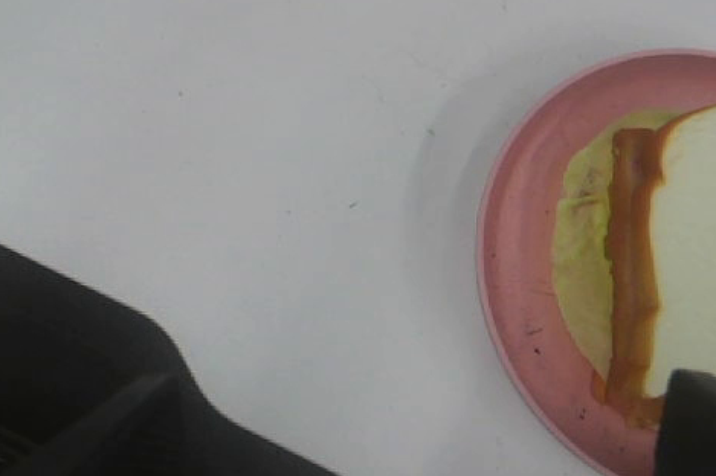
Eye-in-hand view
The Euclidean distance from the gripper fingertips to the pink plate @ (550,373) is 0.24 m.
